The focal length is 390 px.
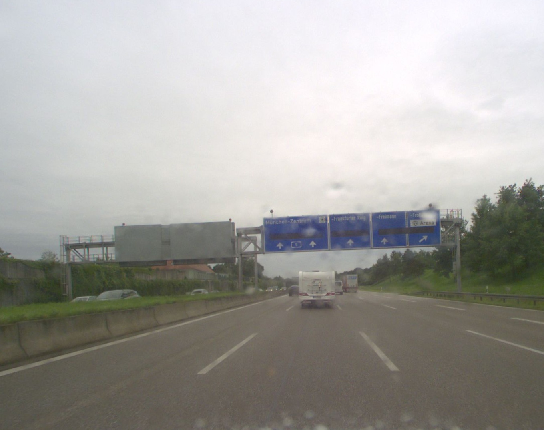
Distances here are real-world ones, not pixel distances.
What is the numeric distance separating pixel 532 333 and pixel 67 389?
11.8 m

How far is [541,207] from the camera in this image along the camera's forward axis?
4890cm

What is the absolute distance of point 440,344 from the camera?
8.94 metres

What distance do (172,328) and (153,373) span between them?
8.17 m

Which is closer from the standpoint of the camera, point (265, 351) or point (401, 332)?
point (265, 351)

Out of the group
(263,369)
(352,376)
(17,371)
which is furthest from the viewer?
(17,371)

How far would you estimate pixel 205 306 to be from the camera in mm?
22456

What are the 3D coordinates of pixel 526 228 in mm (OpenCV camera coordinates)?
(31381, 1514, 44965)

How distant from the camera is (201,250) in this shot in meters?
55.1

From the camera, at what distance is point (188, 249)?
55.3 m

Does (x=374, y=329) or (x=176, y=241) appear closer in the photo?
(x=374, y=329)

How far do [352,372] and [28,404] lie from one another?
4.75 metres

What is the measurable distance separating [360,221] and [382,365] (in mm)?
34647

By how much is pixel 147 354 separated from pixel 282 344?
10.7 feet

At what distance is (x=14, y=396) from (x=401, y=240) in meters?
38.1

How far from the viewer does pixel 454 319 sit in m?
15.5

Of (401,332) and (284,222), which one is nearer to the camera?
(401,332)

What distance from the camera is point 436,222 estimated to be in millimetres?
39252

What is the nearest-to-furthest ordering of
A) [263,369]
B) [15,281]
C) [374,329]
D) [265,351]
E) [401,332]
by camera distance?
[263,369]
[265,351]
[401,332]
[374,329]
[15,281]

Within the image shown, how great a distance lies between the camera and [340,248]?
133 feet

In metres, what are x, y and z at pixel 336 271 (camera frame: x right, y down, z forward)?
(4.21, 3.63, 24.70)

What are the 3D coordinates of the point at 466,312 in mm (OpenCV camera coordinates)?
(10217, 4948, 18799)

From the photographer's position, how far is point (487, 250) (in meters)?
47.9
